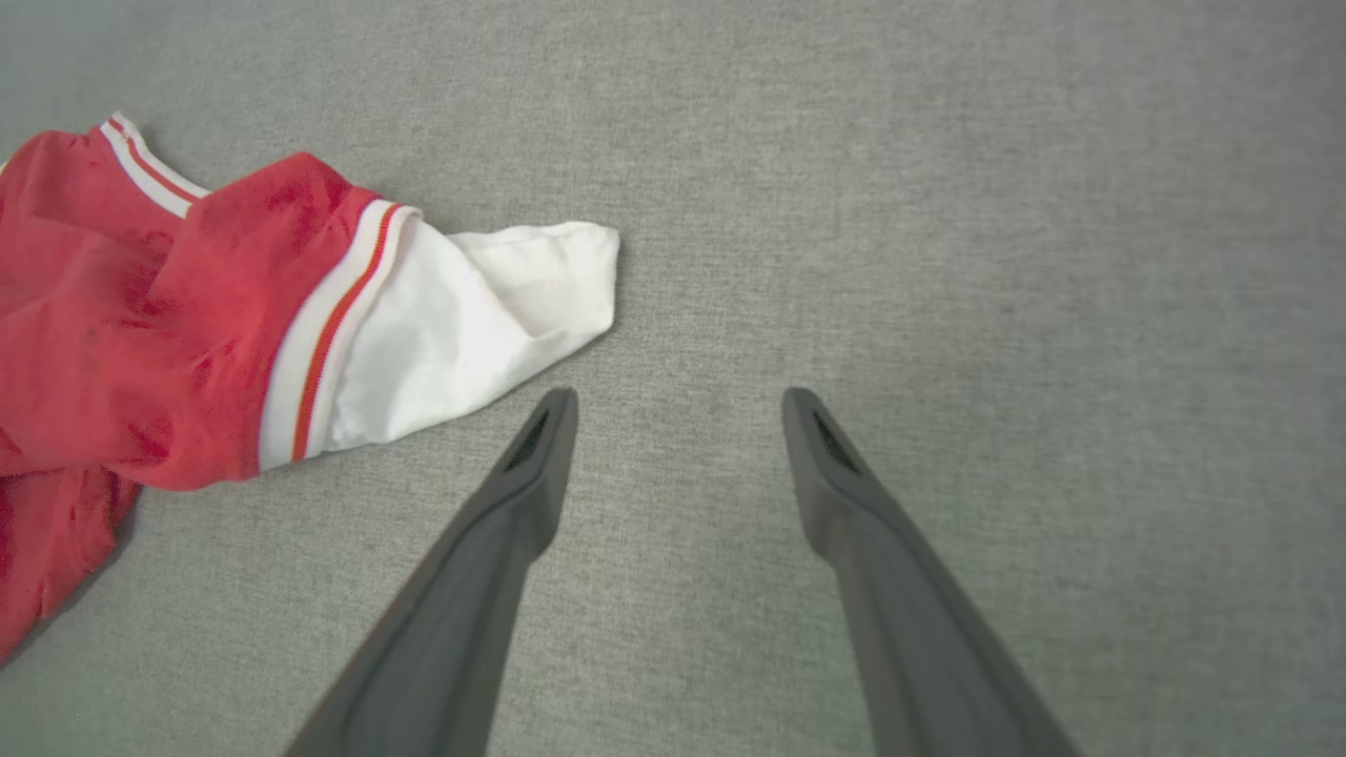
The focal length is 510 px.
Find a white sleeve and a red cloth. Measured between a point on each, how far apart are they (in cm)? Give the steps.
White sleeve: pixel (492, 303), depth: about 16.1 cm
Red cloth: pixel (151, 298), depth: about 15.1 cm
Offset across the image: about 10.4 cm
Depth offset = 16.1 - 15.1 = 1.0 cm
Distance = sqrt(offset across the image^2 + depth offset^2) = sqrt(10.4^2 + 1.0^2) = 10.4 cm
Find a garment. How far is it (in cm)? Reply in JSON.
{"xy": [255, 324], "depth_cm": 14.5}
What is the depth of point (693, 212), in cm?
16.1
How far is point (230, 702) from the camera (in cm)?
17.0
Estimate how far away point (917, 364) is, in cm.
13.9
